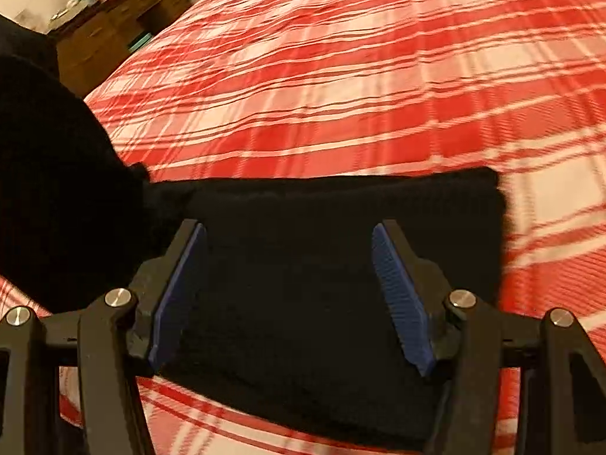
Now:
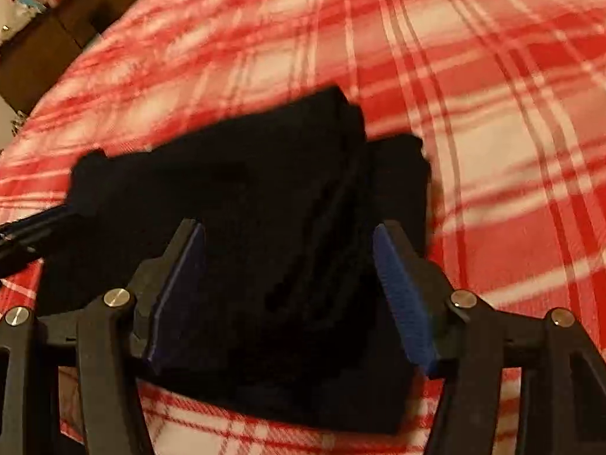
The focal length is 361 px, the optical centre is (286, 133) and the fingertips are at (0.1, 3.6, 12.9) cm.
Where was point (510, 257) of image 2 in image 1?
[573, 294]
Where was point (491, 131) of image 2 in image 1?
[563, 174]
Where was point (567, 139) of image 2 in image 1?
out of view
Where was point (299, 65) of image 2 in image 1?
[373, 89]
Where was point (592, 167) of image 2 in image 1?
out of view
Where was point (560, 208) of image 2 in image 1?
out of view
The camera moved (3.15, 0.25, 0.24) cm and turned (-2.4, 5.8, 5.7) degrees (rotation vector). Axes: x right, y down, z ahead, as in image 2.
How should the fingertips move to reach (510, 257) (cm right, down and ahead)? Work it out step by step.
Match in image 1: (573, 294)
Lens distortion: too large to triangulate
Depth: about 13.0 cm
Right of the camera: about 9.9 cm
Down from the camera: about 5.5 cm
Offset = (right, down, depth) - fingertips = (9.9, 5.5, 13.0) - (0.1, 3.6, 12.9) = (9.8, 1.9, 0.1) cm
Between the fingers? no
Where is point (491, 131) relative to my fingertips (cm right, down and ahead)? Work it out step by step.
Match in image 1: (563, 174)
Lens distortion: too large to triangulate
Depth: about 18.2 cm
Right of the camera: about 11.7 cm
Down from the camera: about -0.1 cm
Offset = (right, down, depth) - fingertips = (11.7, -0.1, 18.2) - (0.1, 3.6, 12.9) = (11.6, -3.7, 5.3) cm
Between the fingers? no
